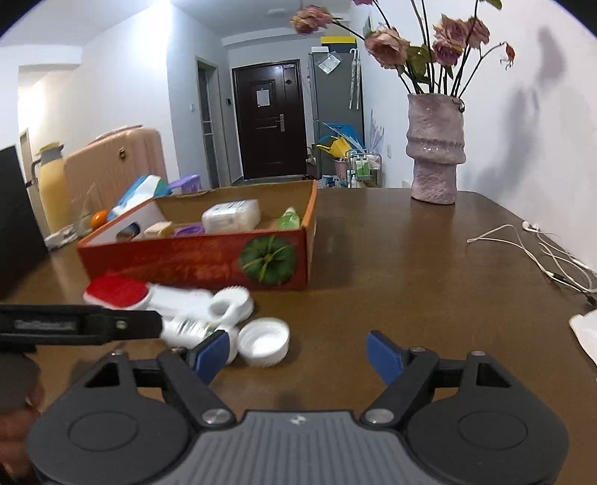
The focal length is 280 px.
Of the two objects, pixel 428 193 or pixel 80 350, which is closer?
pixel 80 350

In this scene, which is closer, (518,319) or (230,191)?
(518,319)

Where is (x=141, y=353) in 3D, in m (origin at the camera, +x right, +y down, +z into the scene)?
(-0.147, 0.078, 0.220)

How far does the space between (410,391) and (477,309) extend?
0.747 ft

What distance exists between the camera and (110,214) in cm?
49.6

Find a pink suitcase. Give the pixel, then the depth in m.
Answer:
(116, 164), 0.550 m

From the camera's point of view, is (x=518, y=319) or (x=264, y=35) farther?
(x=264, y=35)

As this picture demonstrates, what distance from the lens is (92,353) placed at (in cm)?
21.6

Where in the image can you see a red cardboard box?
(194, 257)

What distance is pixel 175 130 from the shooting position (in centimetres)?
248.1

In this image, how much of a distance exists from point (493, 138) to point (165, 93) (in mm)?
2925

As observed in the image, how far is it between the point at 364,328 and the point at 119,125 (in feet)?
11.18

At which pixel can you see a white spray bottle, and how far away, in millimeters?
[187,328], 208 millimeters

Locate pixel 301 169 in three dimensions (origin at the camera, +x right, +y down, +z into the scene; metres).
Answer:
(0.027, -1.774, 4.722)

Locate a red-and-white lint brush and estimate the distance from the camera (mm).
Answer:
(119, 293), 260 mm

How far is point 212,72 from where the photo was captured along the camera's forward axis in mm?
3299

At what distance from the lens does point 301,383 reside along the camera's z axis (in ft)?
0.62

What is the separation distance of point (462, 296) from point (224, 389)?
248mm

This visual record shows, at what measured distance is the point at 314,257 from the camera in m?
0.36

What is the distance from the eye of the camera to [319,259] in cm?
35.3

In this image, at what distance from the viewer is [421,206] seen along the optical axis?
0.53 m
